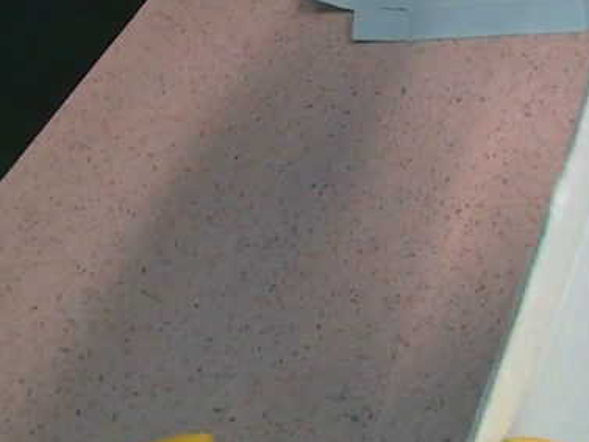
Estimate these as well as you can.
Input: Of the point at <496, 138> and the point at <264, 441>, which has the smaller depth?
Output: the point at <264, 441>
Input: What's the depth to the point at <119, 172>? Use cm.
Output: ~49.5 cm
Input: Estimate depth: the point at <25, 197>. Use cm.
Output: ~50.3 cm
